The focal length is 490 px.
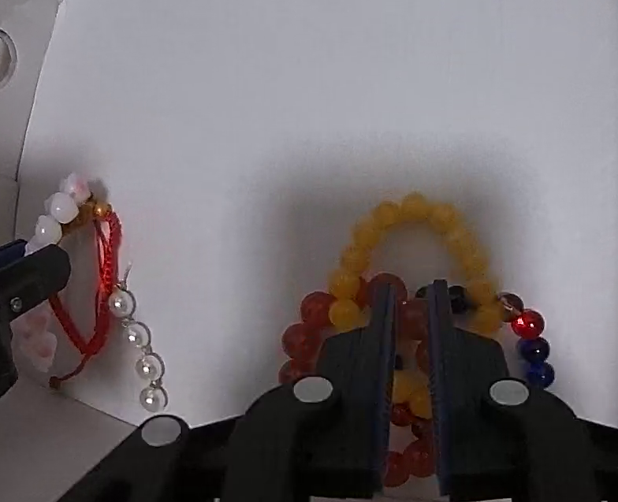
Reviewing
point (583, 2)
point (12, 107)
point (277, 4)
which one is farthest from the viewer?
point (12, 107)

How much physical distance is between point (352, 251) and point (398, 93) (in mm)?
63

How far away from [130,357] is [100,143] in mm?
103

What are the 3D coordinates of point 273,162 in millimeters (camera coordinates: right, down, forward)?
(-14, -34, 190)

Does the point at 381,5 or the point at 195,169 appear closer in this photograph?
the point at 381,5

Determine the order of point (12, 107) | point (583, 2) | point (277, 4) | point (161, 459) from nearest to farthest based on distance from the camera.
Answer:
1. point (161, 459)
2. point (583, 2)
3. point (277, 4)
4. point (12, 107)

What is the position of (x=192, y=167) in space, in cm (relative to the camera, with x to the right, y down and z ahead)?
(-5.1, -3.4, 20.3)

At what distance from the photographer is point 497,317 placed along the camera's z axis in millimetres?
151

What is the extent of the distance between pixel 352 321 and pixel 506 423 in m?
0.092

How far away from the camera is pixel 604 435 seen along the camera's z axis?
2.49 inches

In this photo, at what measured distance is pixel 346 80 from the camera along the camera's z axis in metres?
0.181

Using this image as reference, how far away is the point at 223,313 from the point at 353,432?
129 mm

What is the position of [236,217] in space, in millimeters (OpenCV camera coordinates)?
(-30, -13, 195)

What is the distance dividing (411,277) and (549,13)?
0.382ft

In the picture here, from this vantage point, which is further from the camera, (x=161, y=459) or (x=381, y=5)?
(x=381, y=5)

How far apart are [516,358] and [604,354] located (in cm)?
3.3

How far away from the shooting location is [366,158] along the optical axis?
0.178m

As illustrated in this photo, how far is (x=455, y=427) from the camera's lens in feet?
0.235

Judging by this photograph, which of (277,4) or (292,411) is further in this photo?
(277,4)

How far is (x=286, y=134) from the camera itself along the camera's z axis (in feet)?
0.620

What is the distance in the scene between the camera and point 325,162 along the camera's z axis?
0.183 meters

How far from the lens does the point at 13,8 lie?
21.5cm

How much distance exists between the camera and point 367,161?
0.177 meters
